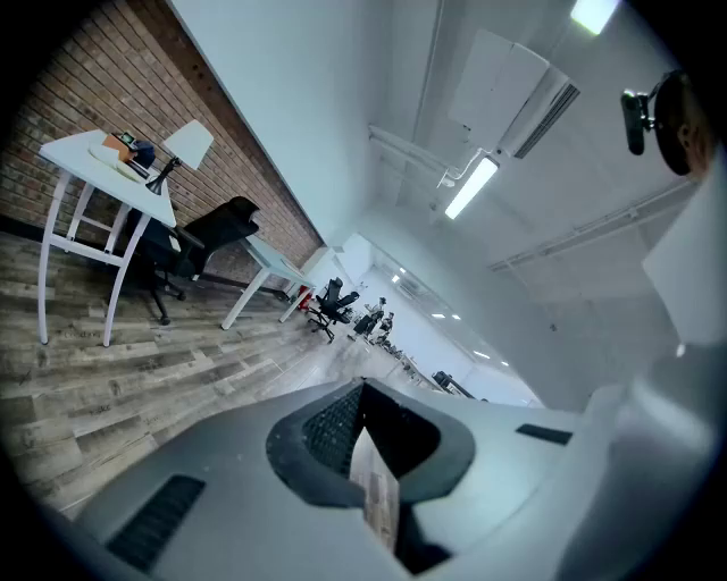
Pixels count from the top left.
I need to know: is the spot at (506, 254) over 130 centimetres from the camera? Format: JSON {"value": true}
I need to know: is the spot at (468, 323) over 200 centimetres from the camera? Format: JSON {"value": true}
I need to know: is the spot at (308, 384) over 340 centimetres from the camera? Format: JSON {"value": false}
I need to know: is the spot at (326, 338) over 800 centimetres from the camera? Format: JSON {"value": false}
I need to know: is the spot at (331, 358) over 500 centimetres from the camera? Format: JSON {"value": false}
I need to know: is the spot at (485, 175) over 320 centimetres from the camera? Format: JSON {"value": false}
